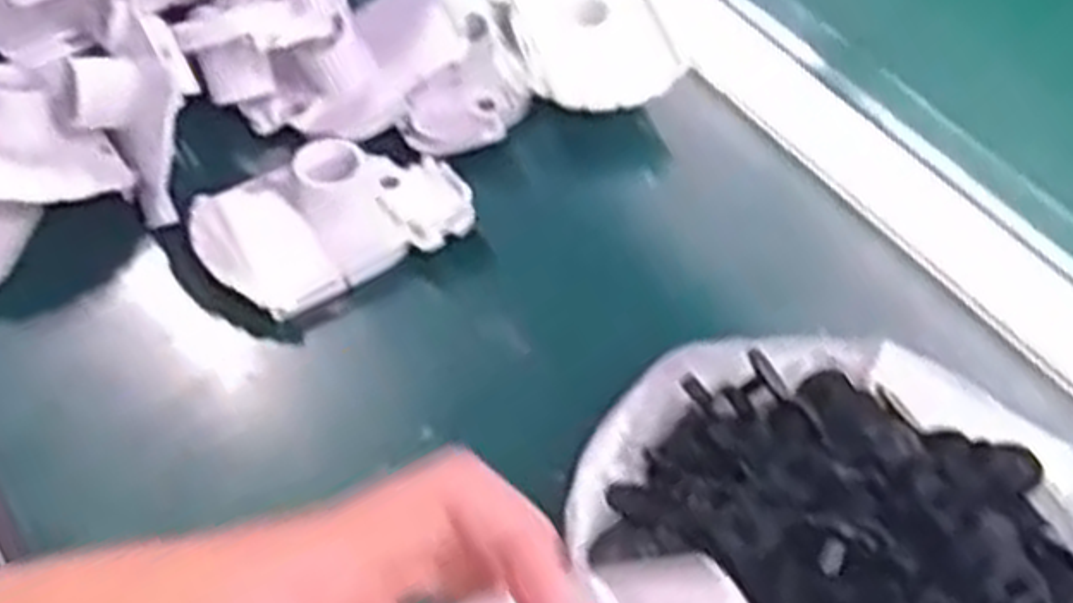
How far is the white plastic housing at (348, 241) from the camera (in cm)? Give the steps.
Endpoints: (210, 275), (445, 163)
Physical span ≈ 10.3 cm
Span in pixels = √((445 - 210)² + (275 - 163)²) = 260 px
Focal length ≈ 1330 px
Depth = focal length · physical span / span in pixels = 1330 · 10.3 / 260 = 52.7 cm
